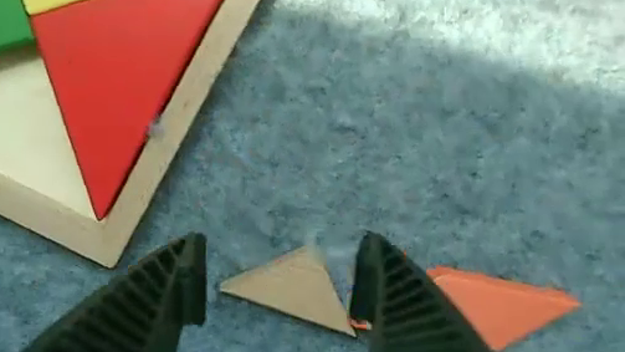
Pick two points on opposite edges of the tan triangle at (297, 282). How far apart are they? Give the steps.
Real size ≈ 2.4 cm
Edges: (286, 313), (310, 246)
Size in the image = √((310 - 286)² + (313 - 246)²) = 71 px
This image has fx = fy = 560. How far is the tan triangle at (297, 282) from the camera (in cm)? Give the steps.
Depth = focal length × real size / size in the image = 560 × 2.4 / 71 = 18.9 cm
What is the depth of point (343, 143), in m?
0.186
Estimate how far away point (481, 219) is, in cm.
18.9
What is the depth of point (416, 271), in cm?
11.1
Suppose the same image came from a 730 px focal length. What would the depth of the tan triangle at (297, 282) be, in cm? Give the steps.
Depth = focal length × real size / size in the image = 730 × 2.4 / 71 = 24.7 cm
